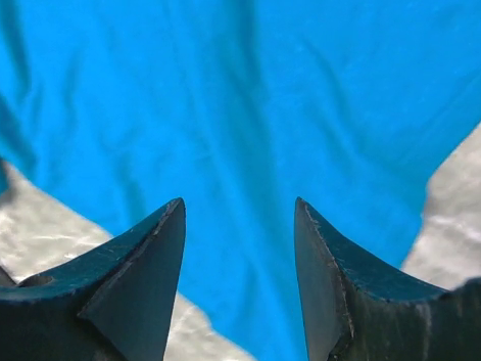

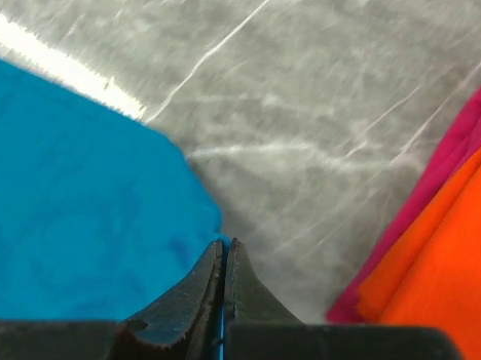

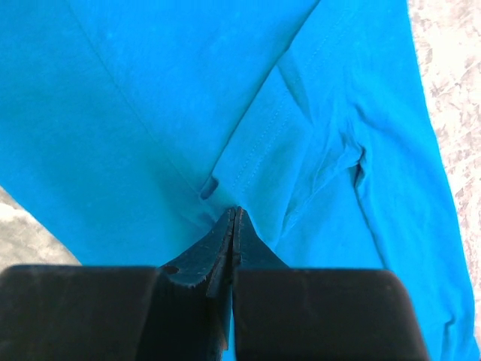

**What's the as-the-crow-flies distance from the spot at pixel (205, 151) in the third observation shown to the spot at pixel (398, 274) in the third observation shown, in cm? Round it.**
roughly 21 centimeters

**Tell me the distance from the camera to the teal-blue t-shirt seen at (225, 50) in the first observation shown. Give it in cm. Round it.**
Roughly 28 centimeters from the viewpoint.

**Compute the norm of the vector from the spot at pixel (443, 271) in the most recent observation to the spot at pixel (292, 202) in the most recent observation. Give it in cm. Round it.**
It comes to 20 centimeters.

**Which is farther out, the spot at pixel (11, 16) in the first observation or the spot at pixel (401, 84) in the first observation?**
Farther: the spot at pixel (11, 16) in the first observation

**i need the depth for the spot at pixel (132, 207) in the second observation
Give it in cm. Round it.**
22 centimeters from the camera.

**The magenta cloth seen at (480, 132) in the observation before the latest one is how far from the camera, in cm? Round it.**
22 centimeters from the camera.

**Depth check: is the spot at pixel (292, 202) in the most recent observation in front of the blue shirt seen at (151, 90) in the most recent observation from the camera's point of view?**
no

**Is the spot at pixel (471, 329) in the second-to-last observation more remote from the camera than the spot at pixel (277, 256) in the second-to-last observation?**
no

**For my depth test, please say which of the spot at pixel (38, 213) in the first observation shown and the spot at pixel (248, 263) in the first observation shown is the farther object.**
the spot at pixel (38, 213) in the first observation shown

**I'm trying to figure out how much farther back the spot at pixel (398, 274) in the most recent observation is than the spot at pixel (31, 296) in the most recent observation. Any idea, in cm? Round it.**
by 23 centimeters

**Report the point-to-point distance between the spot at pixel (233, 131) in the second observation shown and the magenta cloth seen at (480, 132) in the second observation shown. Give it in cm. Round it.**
Roughly 13 centimeters.

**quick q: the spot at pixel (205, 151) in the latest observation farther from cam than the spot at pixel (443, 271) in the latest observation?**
no

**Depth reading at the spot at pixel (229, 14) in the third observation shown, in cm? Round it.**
Depth: 14 centimeters.

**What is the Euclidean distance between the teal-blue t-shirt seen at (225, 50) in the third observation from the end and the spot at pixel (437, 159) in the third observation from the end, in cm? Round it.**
Approximately 16 centimeters.

